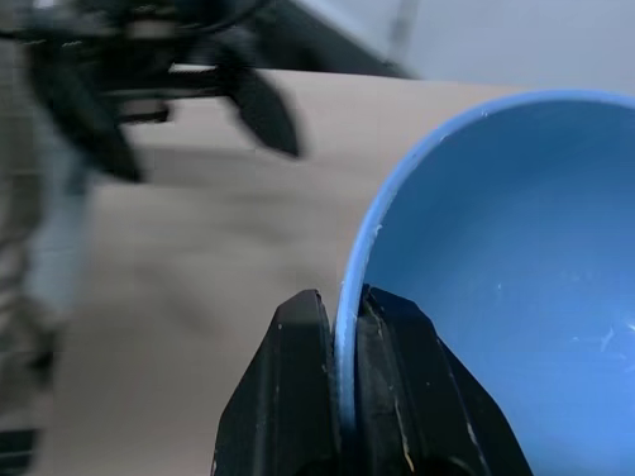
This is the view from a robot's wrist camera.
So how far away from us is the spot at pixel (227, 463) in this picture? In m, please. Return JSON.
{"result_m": 0.061}
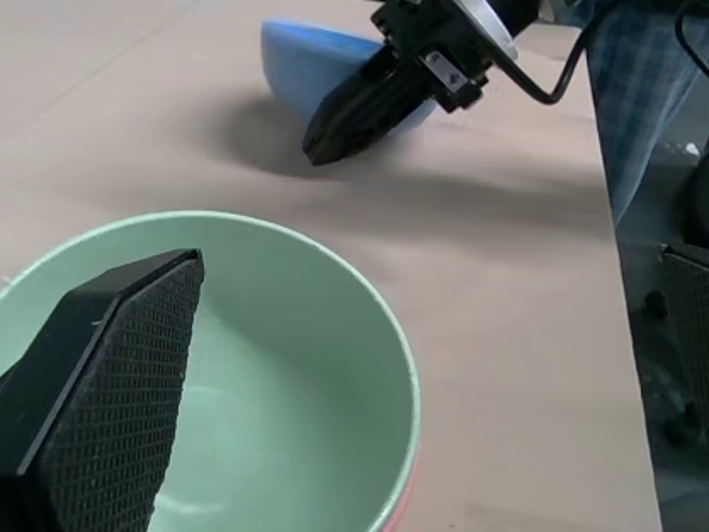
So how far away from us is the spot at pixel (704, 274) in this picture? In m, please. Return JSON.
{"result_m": 0.088}
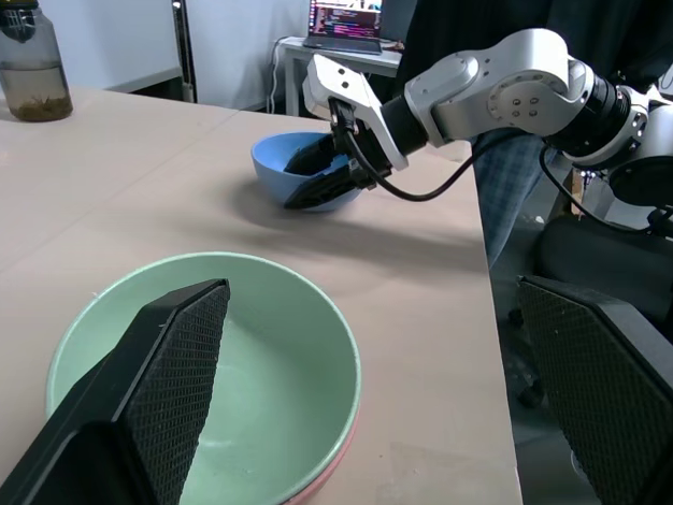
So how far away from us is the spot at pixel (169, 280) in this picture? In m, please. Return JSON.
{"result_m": 0.241}
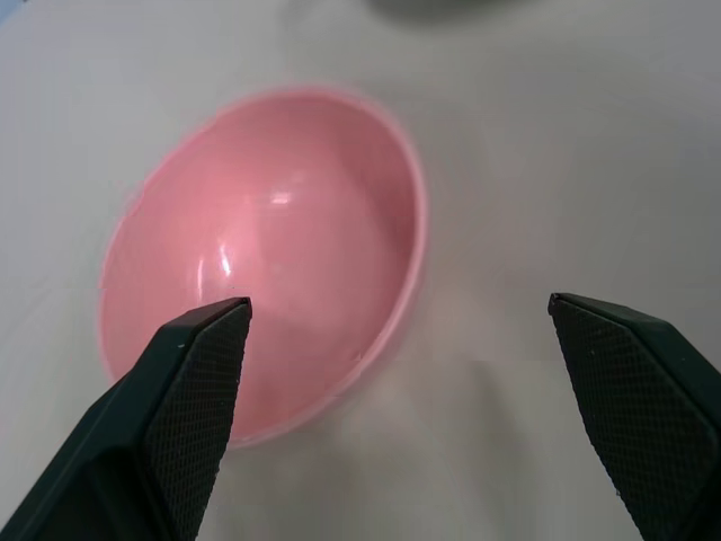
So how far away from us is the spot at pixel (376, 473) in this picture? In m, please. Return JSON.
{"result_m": 0.168}
